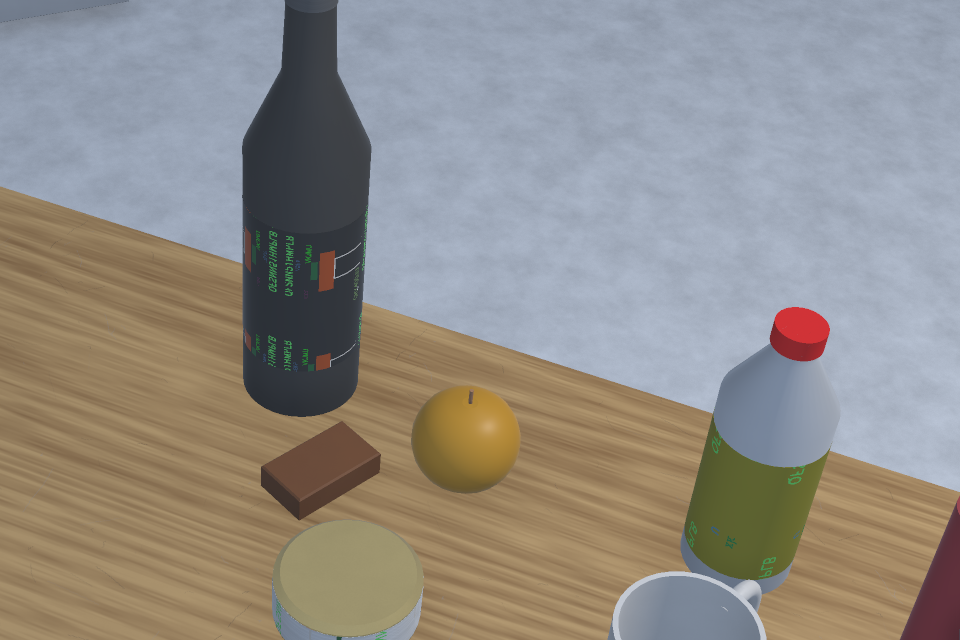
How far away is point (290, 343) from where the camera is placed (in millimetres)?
1005

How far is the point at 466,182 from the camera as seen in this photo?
92.23 inches

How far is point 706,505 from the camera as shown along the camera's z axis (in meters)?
0.941

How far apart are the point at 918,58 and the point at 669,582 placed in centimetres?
206.9

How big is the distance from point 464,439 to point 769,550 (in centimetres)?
19.0

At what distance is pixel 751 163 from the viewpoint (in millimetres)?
2448

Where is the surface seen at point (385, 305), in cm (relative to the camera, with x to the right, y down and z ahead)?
(-12.4, -1.9, 211.7)

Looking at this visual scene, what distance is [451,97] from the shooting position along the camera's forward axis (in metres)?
2.511

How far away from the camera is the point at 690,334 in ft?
6.986

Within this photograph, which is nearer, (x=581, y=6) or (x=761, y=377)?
(x=761, y=377)

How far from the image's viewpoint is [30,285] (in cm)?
112.0

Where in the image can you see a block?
(320, 470)

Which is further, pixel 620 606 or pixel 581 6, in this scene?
pixel 581 6

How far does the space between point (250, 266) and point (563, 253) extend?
1.278 m

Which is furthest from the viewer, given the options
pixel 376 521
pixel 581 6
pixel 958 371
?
pixel 581 6

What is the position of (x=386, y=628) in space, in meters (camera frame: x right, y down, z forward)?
(-0.051, 0.169, 0.884)

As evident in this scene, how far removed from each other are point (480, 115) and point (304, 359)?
1.509m

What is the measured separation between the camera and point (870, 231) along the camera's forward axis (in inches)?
92.24
